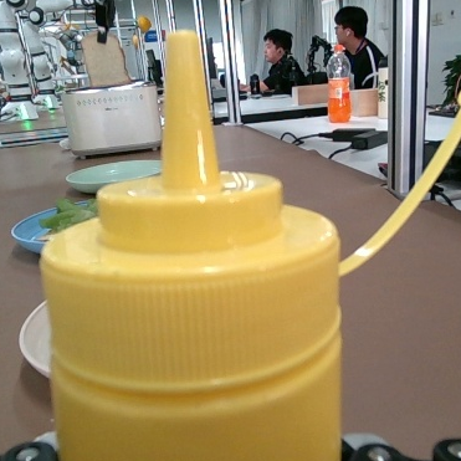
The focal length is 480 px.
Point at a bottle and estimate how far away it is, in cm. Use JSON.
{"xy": [193, 296], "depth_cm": 7.4}
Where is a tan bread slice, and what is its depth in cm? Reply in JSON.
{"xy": [109, 67], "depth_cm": 134.7}
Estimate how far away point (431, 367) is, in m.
0.320
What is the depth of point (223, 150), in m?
1.254
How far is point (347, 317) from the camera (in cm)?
39.1
